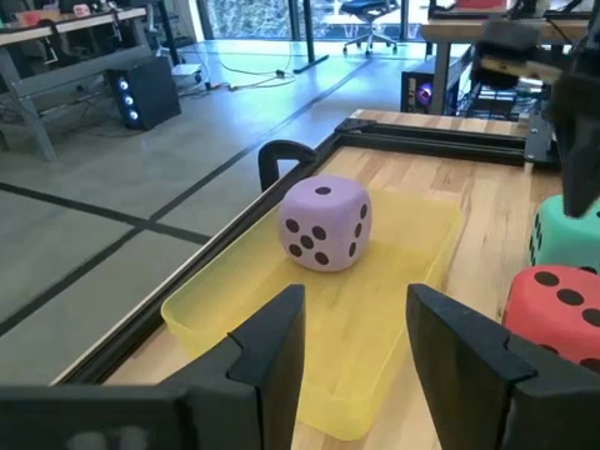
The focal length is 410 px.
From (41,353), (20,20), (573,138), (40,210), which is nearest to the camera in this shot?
(573,138)

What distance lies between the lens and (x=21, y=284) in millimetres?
1930

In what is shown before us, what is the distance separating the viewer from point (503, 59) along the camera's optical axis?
0.251m

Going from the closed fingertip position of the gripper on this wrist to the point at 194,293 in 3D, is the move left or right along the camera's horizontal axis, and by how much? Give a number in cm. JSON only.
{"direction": "left", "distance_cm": 11.3}

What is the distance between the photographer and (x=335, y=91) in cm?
384.9

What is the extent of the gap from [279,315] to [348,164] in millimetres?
597

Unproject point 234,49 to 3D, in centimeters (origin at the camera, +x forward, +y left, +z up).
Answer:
(538.1, 85.3, 230.5)

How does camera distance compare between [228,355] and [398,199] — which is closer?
[228,355]

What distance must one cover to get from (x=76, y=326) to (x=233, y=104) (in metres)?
2.694

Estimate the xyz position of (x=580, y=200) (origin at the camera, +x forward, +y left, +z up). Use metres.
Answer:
(0.227, -0.165, 0.014)

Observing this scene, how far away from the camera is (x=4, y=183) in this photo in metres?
2.913

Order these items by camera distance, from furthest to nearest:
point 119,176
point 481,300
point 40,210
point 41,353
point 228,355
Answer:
1. point 119,176
2. point 40,210
3. point 41,353
4. point 481,300
5. point 228,355

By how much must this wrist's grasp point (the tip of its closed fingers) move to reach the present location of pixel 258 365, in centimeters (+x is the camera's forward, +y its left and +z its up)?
(-4.5, 2.3, -0.2)

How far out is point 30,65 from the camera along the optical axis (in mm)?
3177

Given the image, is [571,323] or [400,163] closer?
[571,323]

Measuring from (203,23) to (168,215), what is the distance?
4.204 metres

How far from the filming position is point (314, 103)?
3643mm

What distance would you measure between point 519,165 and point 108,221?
2.219 m

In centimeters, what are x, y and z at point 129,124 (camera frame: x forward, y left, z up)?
(361.3, 147.9, 87.6)

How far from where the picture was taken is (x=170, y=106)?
3716 millimetres

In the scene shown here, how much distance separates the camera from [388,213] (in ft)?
1.566

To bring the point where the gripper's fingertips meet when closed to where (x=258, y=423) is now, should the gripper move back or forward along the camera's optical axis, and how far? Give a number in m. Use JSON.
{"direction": "back", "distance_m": 0.051}

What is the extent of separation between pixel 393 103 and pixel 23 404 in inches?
145.43

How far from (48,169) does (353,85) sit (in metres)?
2.703

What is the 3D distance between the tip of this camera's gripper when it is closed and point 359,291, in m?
0.315

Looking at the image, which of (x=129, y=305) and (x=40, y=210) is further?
(x=40, y=210)

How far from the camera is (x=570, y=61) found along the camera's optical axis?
0.769ft
